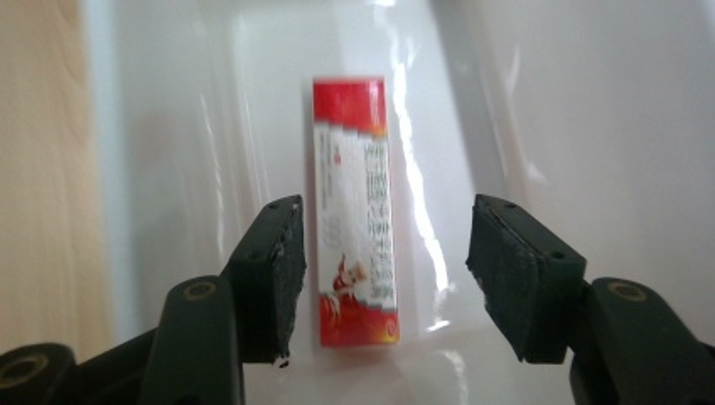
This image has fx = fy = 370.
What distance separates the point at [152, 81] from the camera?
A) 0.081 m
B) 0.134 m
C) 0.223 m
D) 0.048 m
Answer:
C
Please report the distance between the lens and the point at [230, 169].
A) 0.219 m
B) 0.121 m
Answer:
A
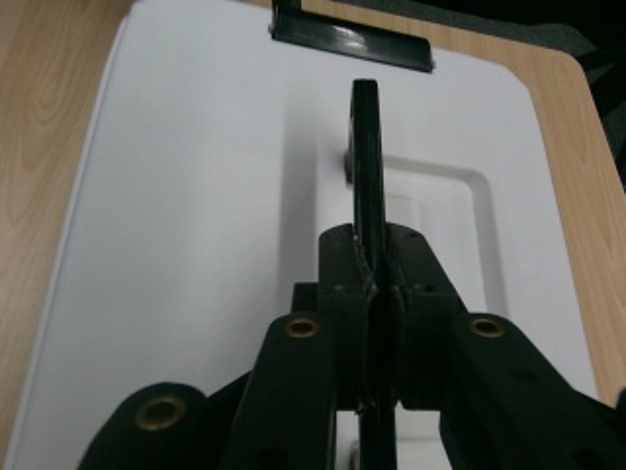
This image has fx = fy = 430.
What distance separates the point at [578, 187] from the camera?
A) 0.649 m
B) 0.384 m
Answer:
B
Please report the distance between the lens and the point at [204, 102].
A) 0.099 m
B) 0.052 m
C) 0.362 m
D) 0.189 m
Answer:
D
